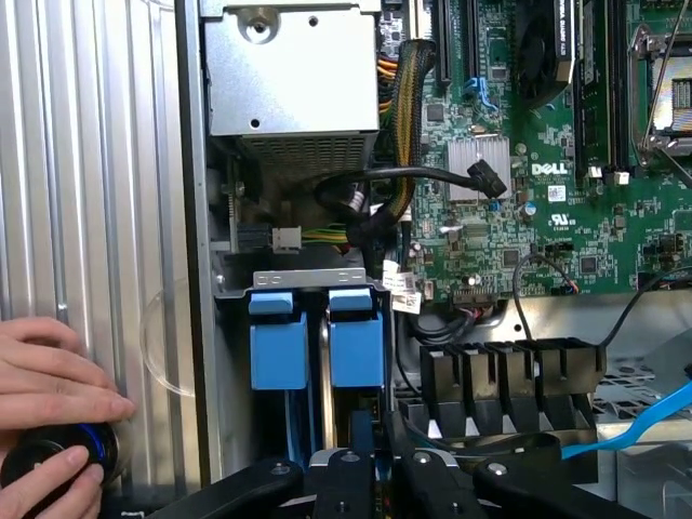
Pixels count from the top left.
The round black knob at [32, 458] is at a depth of 274 millimeters.
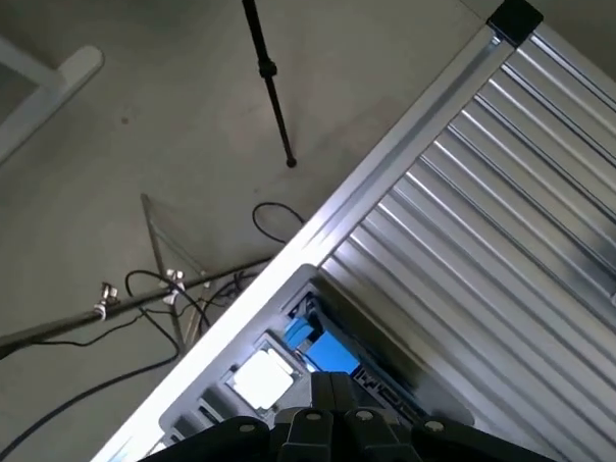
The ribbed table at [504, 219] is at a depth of 380 millimeters.
